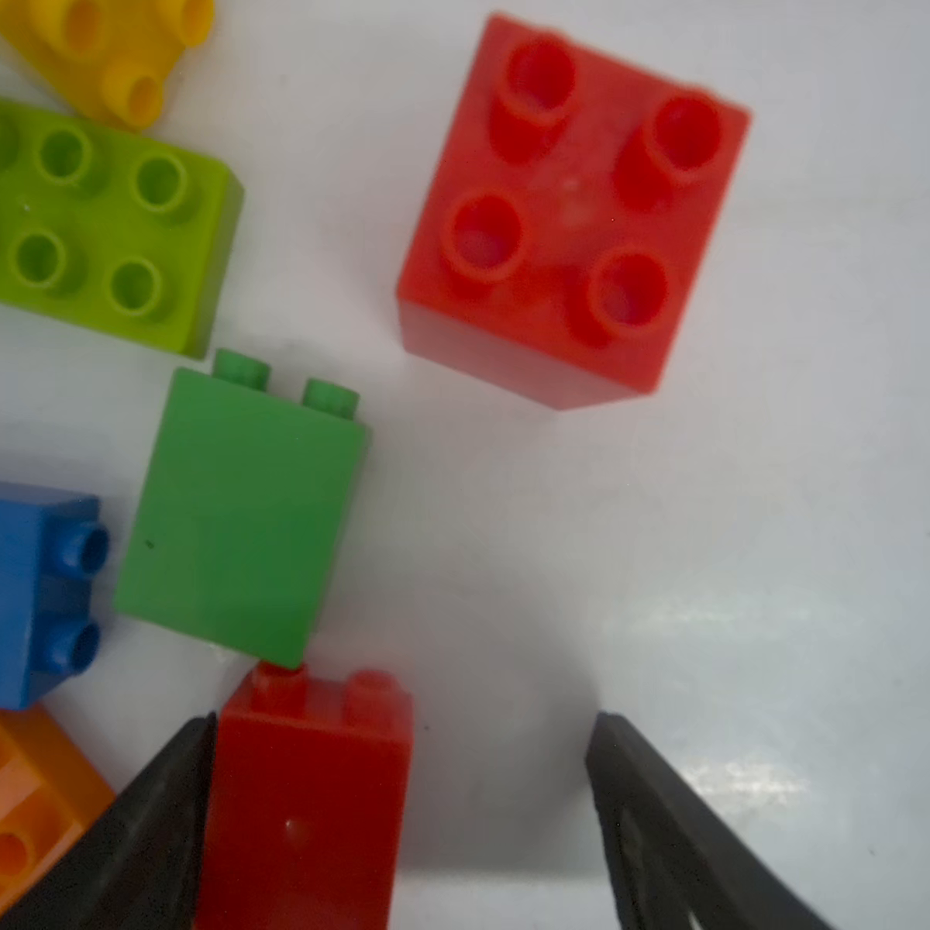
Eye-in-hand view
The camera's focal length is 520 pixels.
From where this photo was taken, how far away is the red square brick at pixel (566, 218), in mm? Use a full sentence. From where the picture was taken, the red square brick at pixel (566, 218) is about 58 millimeters away.
Do you know how wide the green brick at pixel (243, 514) is, in mm? Use a full sentence. The green brick at pixel (243, 514) is approximately 31 millimeters in width.
Find the real distance, not the image one, between the green brick at pixel (243, 514) and the red square brick at pixel (566, 218). (Unit: mm) Use a full sentence. The green brick at pixel (243, 514) and the red square brick at pixel (566, 218) sit about 60 millimeters from each other.
How far back from the lens is the lime long brick at pixel (34, 211), in mm? Use a full sentence. The range from the camera to the lime long brick at pixel (34, 211) is 87 millimeters.
